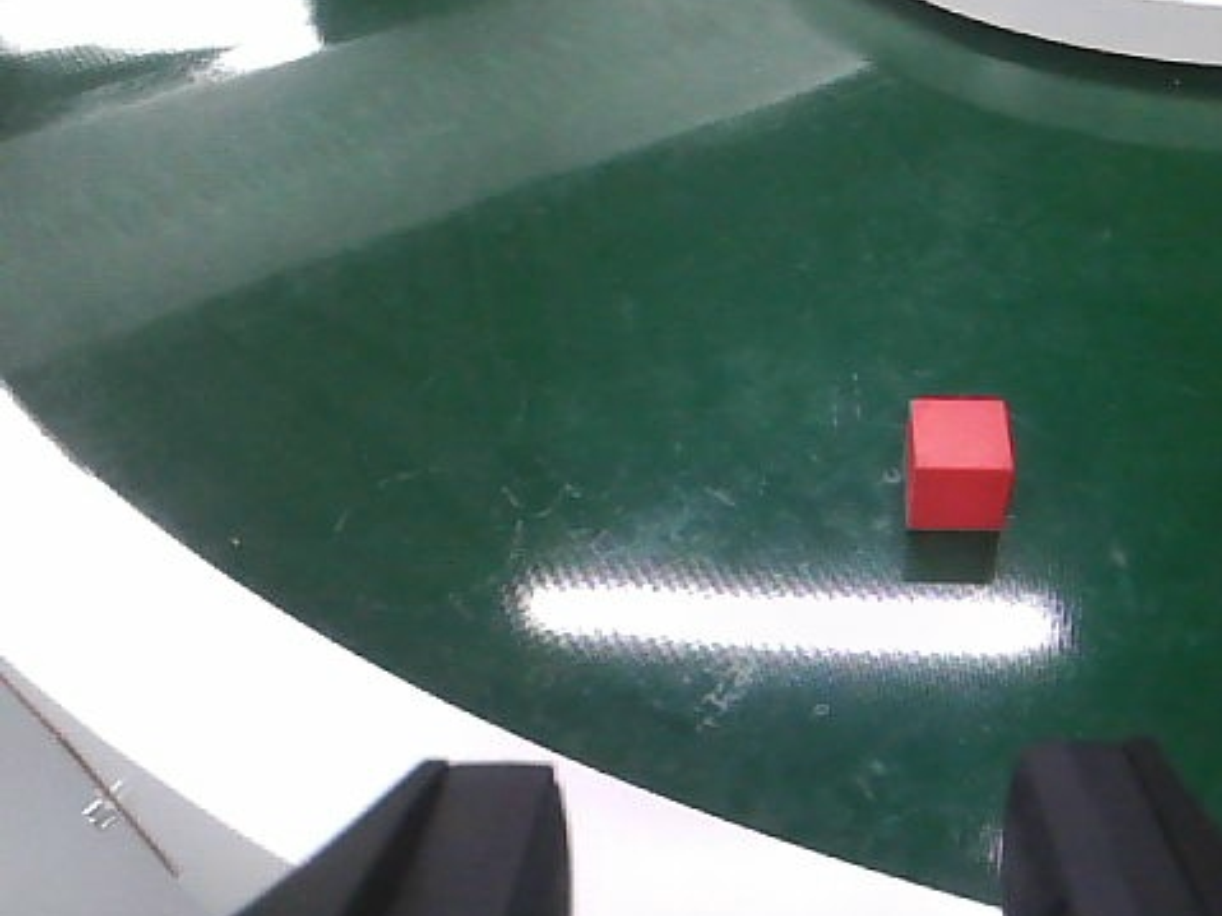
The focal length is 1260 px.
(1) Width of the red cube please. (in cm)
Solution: approximately 3.7 cm
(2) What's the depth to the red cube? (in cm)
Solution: approximately 44.0 cm
